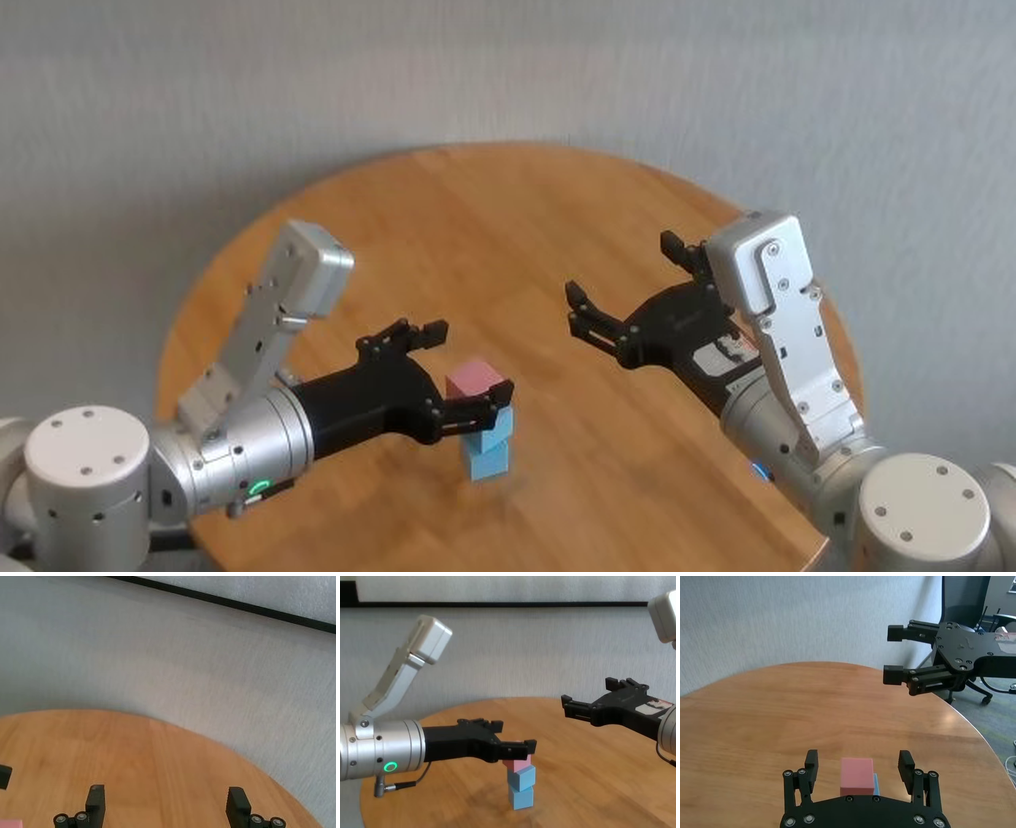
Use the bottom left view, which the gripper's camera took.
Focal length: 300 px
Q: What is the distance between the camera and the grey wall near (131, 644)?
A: Estimated at 57.5 cm.
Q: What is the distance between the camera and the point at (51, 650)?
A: Estimated at 65.0 cm.
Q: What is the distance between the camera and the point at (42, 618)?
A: Estimated at 62.7 cm.
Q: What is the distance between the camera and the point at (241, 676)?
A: Estimated at 52.2 cm.
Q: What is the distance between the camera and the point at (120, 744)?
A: Estimated at 49.7 cm.
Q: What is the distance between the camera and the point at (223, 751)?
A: Estimated at 54.8 cm.
